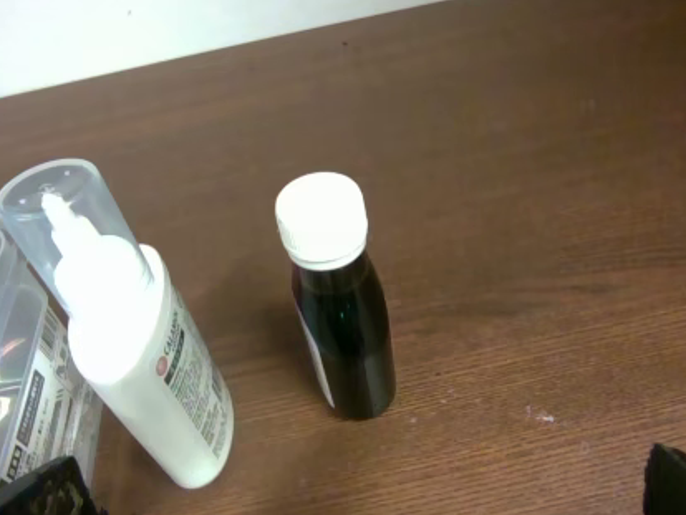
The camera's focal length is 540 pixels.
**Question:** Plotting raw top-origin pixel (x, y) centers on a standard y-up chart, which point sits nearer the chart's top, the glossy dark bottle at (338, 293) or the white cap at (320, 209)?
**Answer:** The glossy dark bottle.

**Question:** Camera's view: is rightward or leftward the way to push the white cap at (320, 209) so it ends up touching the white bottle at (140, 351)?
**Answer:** Leftward.

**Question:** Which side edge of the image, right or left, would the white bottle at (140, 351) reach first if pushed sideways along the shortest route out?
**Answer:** Left.

